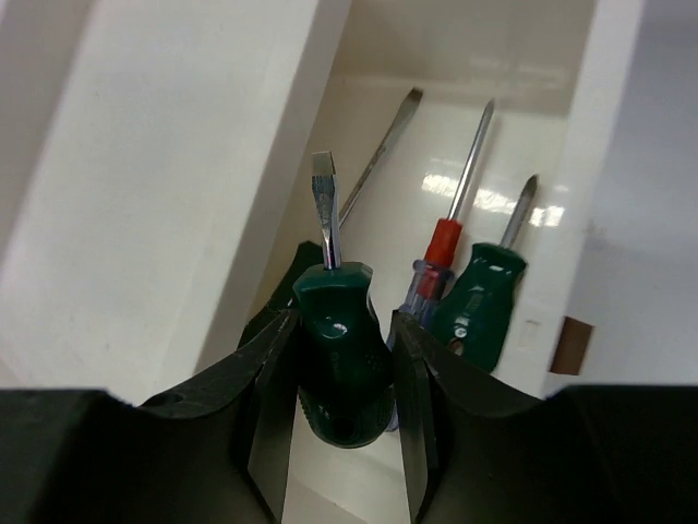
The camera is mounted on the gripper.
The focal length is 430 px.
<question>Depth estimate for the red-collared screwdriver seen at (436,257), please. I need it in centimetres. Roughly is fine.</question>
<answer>Looks like 19 centimetres.</answer>
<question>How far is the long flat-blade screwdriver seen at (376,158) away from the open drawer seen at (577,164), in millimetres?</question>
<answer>Roughly 121 millimetres in a straight line.</answer>
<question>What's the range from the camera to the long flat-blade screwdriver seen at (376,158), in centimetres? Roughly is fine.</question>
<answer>That's 23 centimetres.</answer>
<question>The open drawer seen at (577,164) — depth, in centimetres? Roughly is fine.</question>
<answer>Around 13 centimetres.</answer>
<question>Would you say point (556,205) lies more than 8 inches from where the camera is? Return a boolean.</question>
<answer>False</answer>
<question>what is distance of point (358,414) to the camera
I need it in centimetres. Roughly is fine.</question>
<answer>The depth is 13 centimetres.</answer>
